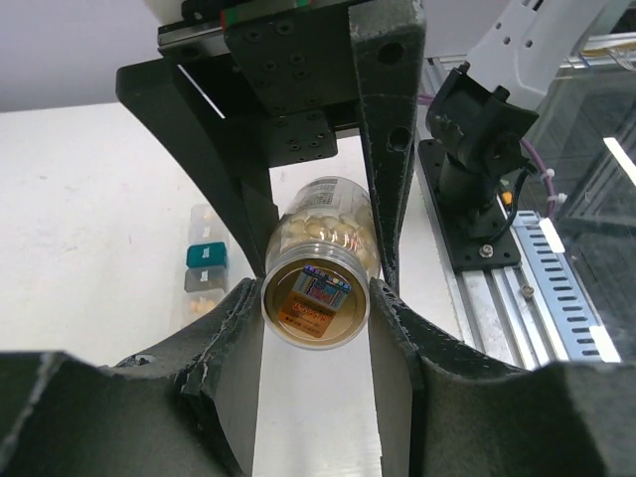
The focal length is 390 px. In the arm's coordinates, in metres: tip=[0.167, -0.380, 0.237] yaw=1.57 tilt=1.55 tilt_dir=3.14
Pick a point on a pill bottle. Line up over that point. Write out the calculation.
Pill bottle: at (323, 257)
Spot straight below the gripper: (318, 289)
Offset right in the image ≈ 0.003 m
Offset up in the image ≈ 0.001 m
Image right, in the arm's axes = (cos(yaw), sin(yaw)) = (cos(1.57), sin(1.57)) = (0.001, 1.000)
Image up, in the arm's axes = (-sin(yaw), cos(yaw)) = (-1.000, 0.001)
Move = offset right × image right + offset up × image up = 0.003 × (0.001, 1.000) + 0.001 × (-1.000, 0.001) = (-0.001, 0.003) m
New position = tip + move = (0.167, -0.380) + (-0.001, 0.003) = (0.166, -0.377) m
Length of the move = √((-0.001)² + 0.003²) = 0.003 m
Already lined up (within 0.02 m)? 0.003 < 0.02, so yes
